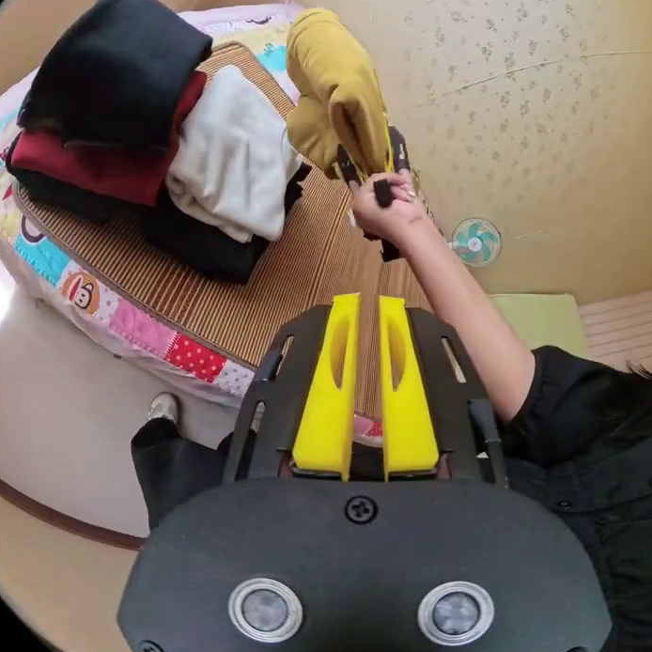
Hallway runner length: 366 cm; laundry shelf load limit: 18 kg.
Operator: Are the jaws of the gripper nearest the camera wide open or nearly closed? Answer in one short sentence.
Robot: The jaws are nearly closed, with only a narrow gap between them.
Operator: Between the small teal fan @ (476, 240) and the striped brown woven mat @ (294, 285), what's the distance? Give it in centimetres. Round it.
Robot: About 141 cm apart.
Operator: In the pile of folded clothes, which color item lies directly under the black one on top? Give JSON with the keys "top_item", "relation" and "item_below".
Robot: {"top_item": "black folded garment", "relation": "on top of", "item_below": "red folded garment"}
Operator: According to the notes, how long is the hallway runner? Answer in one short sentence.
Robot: The hallway runner is 366 cm long.
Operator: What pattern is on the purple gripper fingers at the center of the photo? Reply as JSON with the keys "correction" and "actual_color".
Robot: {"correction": "The gripper fingers are not purple, and they look plain.", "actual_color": "yellow"}
